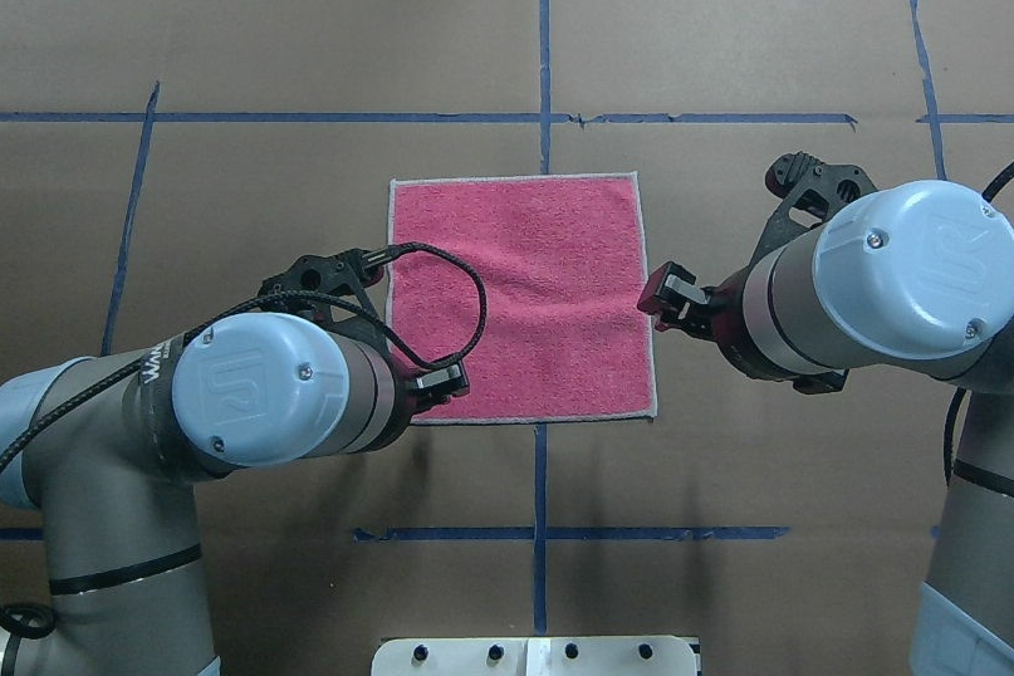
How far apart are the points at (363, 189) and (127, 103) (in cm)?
26.4
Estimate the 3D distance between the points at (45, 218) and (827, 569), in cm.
79.7
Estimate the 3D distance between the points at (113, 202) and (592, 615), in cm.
59.3
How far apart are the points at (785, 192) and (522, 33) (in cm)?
46.5
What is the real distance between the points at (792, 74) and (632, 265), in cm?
27.5
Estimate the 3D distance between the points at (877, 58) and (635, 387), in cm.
44.0
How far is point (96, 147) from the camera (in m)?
0.887
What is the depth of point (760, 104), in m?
0.901
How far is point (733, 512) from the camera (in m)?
0.764
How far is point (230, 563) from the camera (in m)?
0.743
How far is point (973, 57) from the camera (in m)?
0.930
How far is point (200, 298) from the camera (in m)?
0.828
